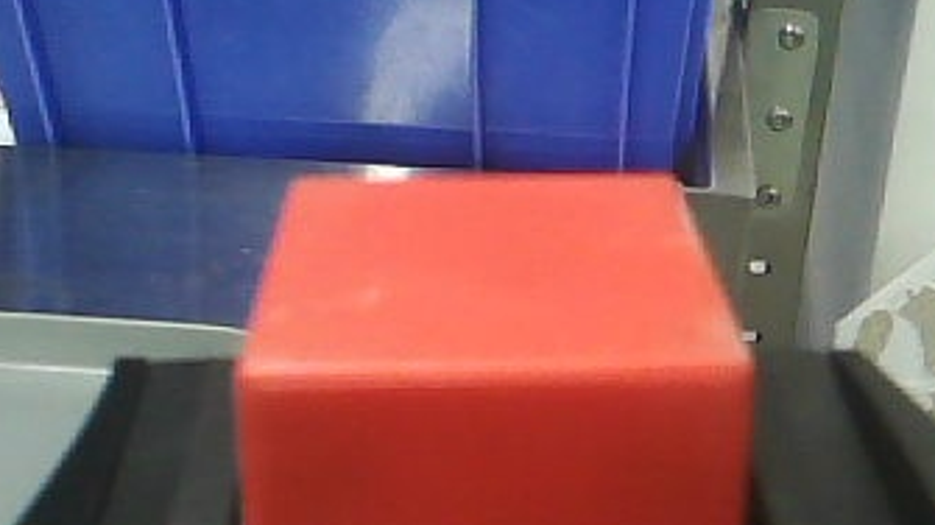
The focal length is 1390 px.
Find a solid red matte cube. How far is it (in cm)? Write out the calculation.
Position in the image: (495, 372)
Endpoints: (244, 478), (746, 478)
Span in the image = 746 − 244 = 502 px
True span ≈ 3.2 cm
Distance from the camera = focal length × true span ÷ span in the image = 1390 × 3.2 ÷ 502 = 8.9 cm
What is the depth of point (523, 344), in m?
0.09
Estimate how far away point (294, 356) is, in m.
0.08
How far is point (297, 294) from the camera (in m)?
0.09
